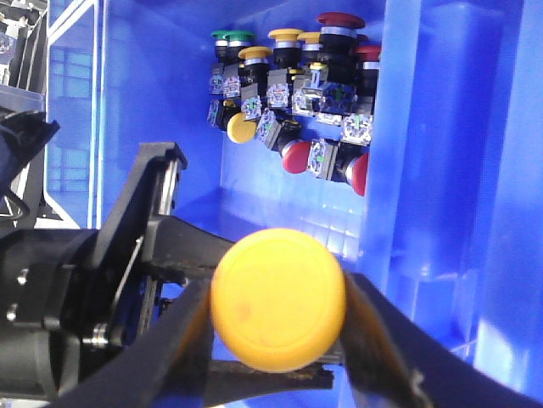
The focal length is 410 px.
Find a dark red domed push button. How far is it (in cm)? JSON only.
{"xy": [294, 159], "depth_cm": 38.5}
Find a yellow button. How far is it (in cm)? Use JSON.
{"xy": [277, 285], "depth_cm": 9.4}
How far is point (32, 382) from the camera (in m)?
0.138
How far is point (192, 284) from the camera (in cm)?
10.9
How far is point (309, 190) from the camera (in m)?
0.400
